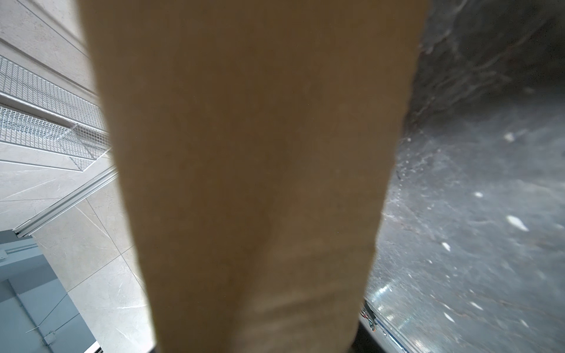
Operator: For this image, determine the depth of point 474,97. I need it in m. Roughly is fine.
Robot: 0.07 m
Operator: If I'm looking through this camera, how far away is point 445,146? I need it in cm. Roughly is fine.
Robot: 9 cm
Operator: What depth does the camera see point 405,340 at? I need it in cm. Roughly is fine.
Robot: 35 cm
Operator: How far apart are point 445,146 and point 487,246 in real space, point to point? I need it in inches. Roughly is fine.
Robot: 2 in
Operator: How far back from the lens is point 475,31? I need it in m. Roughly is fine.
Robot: 0.06 m
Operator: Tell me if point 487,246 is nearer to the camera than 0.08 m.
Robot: No
